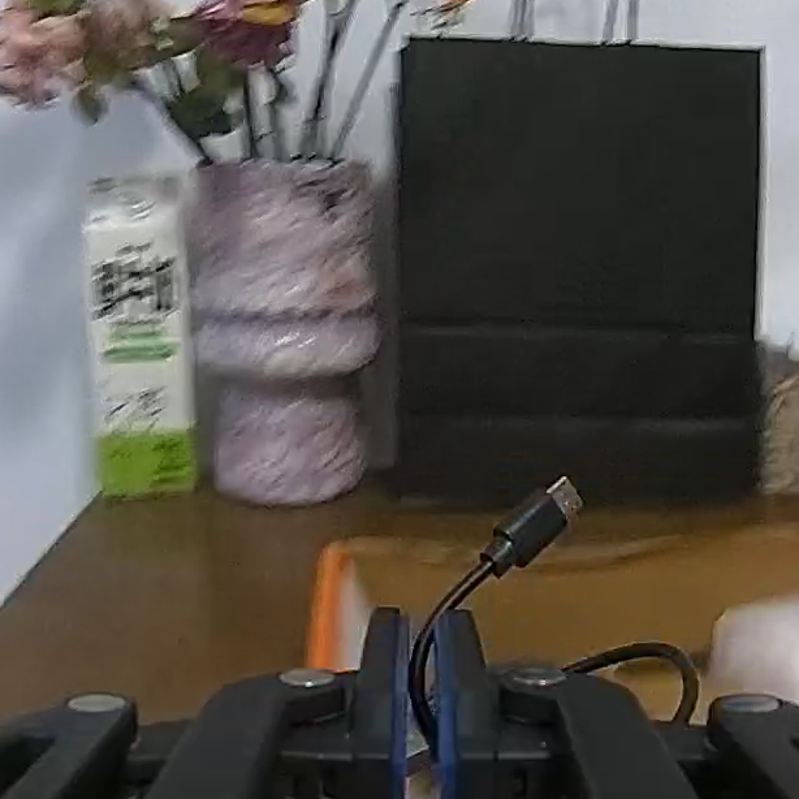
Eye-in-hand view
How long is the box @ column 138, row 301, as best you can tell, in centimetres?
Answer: 23.3 cm
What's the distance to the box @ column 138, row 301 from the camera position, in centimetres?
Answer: 67.4 cm
